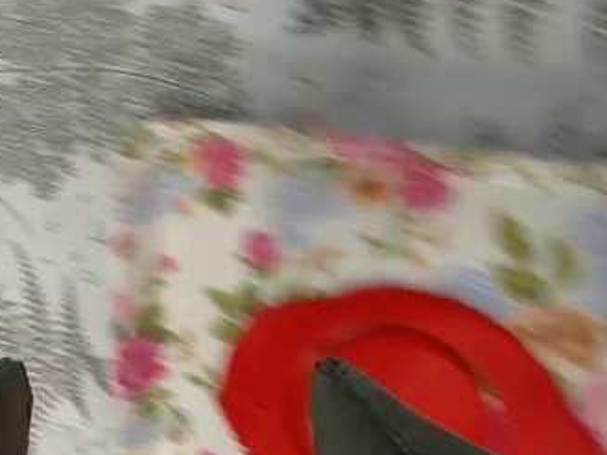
<question>If I'm looking through this camera, how far away is the surface at <534, 371> in cm? Digits only.</question>
<answer>23.1</answer>
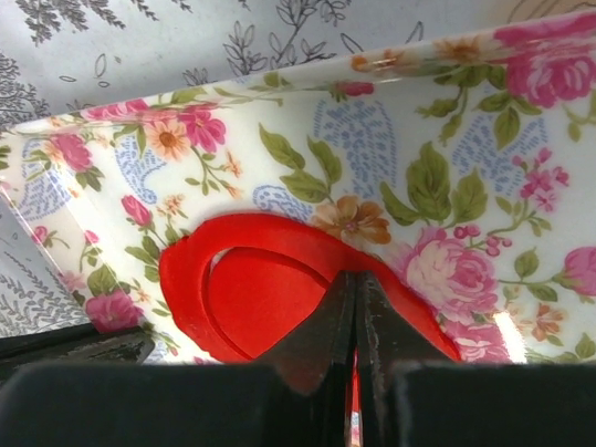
<question>If I'm looking through this camera, how far away is the surface at <72, 201> in cm? Digits only.</question>
<answer>20.7</answer>
